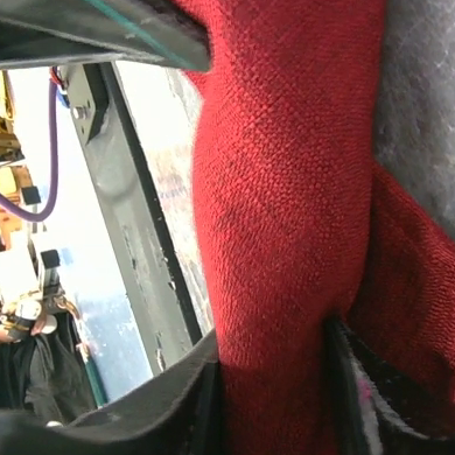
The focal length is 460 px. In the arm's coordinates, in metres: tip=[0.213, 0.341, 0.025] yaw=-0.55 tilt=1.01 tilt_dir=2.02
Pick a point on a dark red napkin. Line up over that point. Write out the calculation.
Dark red napkin: pixel (309, 232)
Where the gripper would land: (324, 315)
Gap right in the image ≈ 0.033 m (measured in the arm's xy plane; from this camera angle, the point appears left of the landing spot)
Gap up in the image ≈ 0.046 m
Image right, in the arm's axes = (cos(yaw), sin(yaw)) = (cos(-0.55), sin(-0.55)) = (0.853, -0.523)
Image up, in the arm's axes = (-sin(yaw), cos(yaw)) = (0.523, 0.853)
Move = gap right * image right + gap up * image up = 0.033 * (0.853, -0.523) + 0.046 * (0.523, 0.853) = (0.052, 0.022) m
Goal = tip + move = (0.213, 0.341) + (0.052, 0.022) = (0.265, 0.363) m
Distance to move = sqrt(0.052^2 + 0.022^2) = 0.056 m
Lined up before the move (within 0.02 m)? 0.056 >= 0.02, so no
